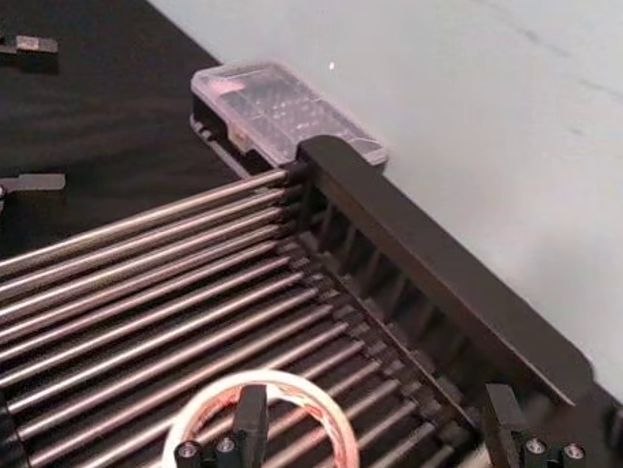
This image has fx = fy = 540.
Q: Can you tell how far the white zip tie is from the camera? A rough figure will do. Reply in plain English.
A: I can't answer that: there isn't a white zip tie in the photo.
Q: Do you have the white tape in sight?
A: Yes
